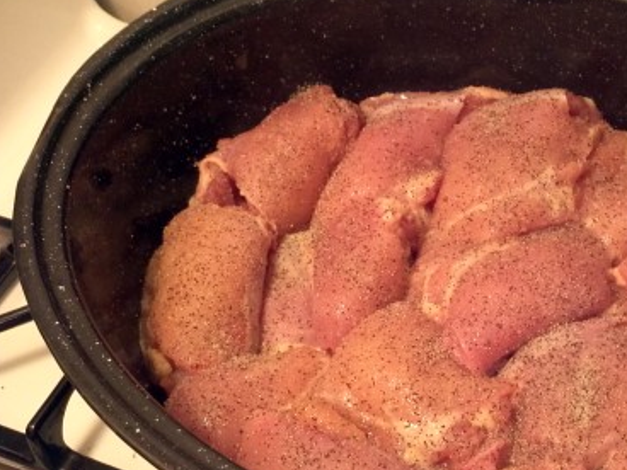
Q1. Report the depth value at the pale pink meat @ [380, 205].
A1. Along the camera's viewing axis, the pale pink meat @ [380, 205] is 67.6 centimetres out.

Q2. Given 40 centimetres, is the spot at [29, 55] nearer the camera than that?
A2. no

Q3. Give me the depth of the spot at [167, 116].
A3. Measured from the camera, the spot at [167, 116] is 68.5 centimetres away.

